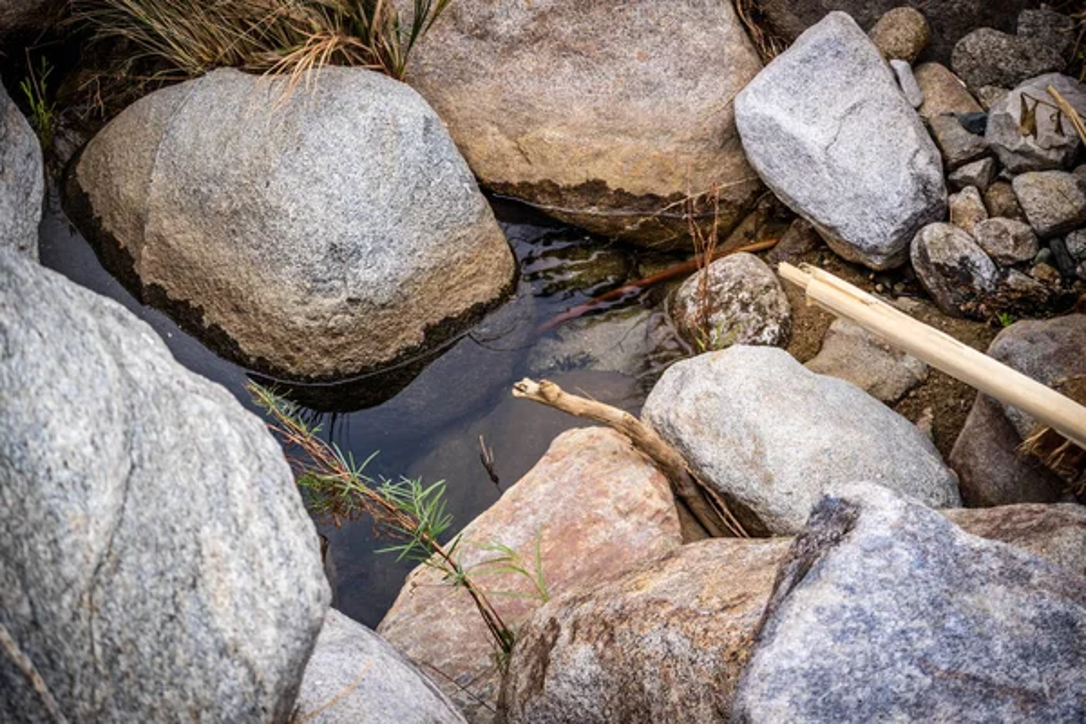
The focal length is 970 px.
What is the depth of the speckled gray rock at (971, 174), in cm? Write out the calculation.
Edges: (947, 182), (996, 166)
True size ≈ 22.4 cm
Size in the image = √((996 − 947)² + (182 − 166)²) = 52 px
Depth = focal length × true size / size in the image = 970 × 22.4 / 52 = 417.8 cm
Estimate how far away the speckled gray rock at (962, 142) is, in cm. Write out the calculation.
Edges: (943, 114), (963, 165)
True size ≈ 24.6 cm
Size in the image = √((963 − 943)² + (165 − 114)²) = 55 px
Depth = focal length × true size / size in the image = 970 × 24.6 / 55 = 433.9 cm
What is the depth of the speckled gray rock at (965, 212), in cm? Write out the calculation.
Edges: (969, 185), (969, 232)
True size ≈ 20.4 cm
Size in the image = 232 − 185 = 47 px
Depth = focal length × true size / size in the image = 970 × 20.4 / 47 = 421.0 cm
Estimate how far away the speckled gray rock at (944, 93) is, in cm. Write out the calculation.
Edges: (919, 108), (982, 108)
True size ≈ 29.5 cm
Size in the image = 982 − 919 = 63 px
Depth = focal length × true size / size in the image = 970 × 29.5 / 63 = 454.2 cm
